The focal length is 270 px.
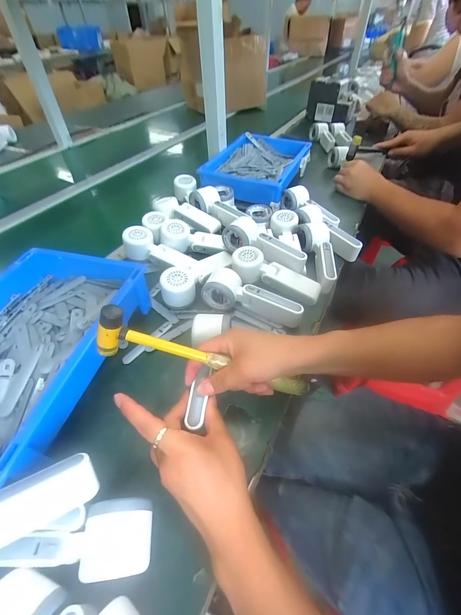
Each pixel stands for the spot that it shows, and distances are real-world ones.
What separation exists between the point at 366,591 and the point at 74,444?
0.383 metres

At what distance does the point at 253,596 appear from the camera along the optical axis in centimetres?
22.7

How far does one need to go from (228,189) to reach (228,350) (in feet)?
1.486

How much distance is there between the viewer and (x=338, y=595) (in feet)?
1.091

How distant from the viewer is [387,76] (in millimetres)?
1127

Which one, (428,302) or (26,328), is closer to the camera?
(26,328)

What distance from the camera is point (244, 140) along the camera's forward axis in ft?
2.690

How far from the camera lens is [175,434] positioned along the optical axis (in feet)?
0.877

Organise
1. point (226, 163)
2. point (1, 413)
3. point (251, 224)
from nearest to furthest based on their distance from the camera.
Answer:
point (1, 413) < point (251, 224) < point (226, 163)

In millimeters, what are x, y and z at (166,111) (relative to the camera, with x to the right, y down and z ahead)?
(-336, -1030, 1442)

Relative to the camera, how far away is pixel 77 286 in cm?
44.4

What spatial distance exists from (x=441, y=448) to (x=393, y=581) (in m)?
0.180

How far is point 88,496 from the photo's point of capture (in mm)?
261

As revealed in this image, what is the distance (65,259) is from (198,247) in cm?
23.2

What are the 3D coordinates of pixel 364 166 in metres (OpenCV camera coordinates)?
(0.353, -0.372, 0.723)

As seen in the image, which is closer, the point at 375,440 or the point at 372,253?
the point at 375,440

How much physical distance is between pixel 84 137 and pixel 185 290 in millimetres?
1126

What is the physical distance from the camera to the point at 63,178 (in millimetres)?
1053

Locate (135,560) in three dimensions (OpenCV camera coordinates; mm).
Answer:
(-83, 222, 241)

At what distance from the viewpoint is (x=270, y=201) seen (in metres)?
0.639

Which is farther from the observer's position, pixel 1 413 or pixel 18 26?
pixel 18 26

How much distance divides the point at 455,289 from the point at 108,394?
0.680m

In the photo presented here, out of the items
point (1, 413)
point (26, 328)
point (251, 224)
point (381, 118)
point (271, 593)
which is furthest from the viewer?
point (381, 118)
